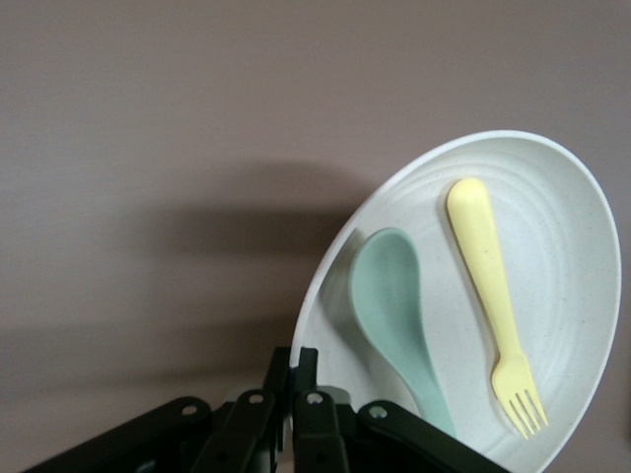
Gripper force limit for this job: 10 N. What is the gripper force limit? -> The gripper force limit is 10 N.
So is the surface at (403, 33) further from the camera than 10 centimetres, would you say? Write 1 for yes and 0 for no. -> 1
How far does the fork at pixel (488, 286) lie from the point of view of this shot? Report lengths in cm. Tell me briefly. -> Around 19.8 centimetres.
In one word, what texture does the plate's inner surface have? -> Ridged
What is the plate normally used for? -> Serving food
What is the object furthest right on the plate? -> It is a yellow fork.
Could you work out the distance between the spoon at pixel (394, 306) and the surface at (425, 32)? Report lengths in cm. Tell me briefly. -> Roughly 20.8 centimetres.
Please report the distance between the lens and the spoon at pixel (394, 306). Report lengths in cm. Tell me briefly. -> 17.5 centimetres or so.
